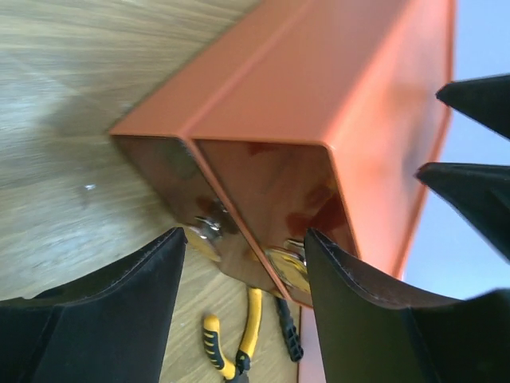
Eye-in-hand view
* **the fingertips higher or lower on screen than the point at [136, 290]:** higher
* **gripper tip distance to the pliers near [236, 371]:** 231 millimeters
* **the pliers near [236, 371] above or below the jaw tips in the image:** below
